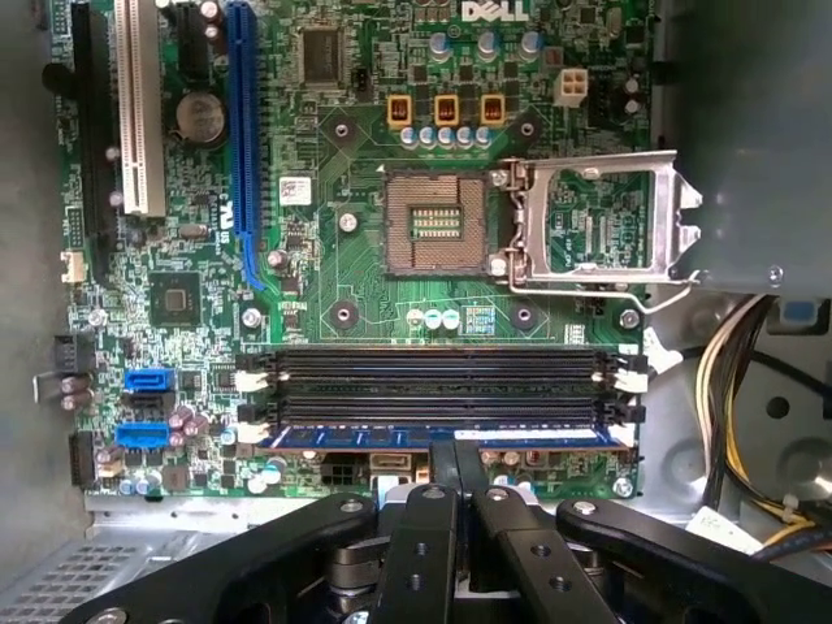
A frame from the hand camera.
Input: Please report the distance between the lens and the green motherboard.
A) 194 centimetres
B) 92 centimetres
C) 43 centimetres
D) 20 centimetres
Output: D
